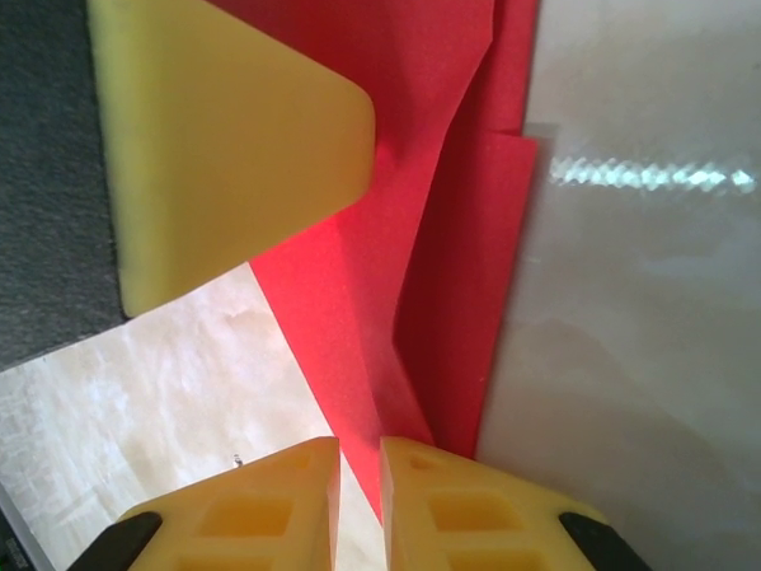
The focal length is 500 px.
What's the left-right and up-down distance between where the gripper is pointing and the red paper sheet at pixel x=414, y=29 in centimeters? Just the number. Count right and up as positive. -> [0.8, 7.3]
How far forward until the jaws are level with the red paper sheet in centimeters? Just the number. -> 1.5
